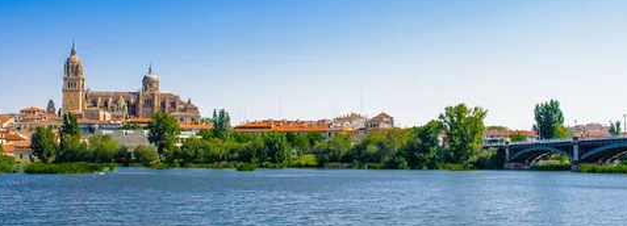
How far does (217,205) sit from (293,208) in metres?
3.87

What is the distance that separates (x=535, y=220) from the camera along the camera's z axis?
33.6 metres

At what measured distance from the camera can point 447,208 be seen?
38630 mm

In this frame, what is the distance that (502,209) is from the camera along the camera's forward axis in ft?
126

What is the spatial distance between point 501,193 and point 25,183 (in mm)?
33967

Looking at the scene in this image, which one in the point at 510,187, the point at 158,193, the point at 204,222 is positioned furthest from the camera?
the point at 510,187

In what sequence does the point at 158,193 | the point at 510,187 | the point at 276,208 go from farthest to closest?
the point at 510,187
the point at 158,193
the point at 276,208

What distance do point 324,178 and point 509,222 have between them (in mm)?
43441

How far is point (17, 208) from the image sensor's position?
1476 inches

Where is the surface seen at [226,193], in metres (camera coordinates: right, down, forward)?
(-5.15, 4.80, 49.14)

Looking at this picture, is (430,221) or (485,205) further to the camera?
(485,205)

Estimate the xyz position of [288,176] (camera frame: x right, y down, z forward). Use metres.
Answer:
(-2.36, 6.03, 78.22)

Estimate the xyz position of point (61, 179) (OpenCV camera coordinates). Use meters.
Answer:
(-20.88, 5.50, 68.63)

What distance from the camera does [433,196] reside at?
4712 centimetres

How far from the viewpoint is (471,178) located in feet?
249

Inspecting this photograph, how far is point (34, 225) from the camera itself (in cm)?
3058

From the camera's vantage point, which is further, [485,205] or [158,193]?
[158,193]

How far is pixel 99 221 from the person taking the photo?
31.9 metres

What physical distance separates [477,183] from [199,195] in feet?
84.7

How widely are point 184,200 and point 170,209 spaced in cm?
589

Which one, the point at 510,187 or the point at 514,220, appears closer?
the point at 514,220

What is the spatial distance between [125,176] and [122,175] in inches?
147

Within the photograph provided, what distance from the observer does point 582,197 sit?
46707 mm
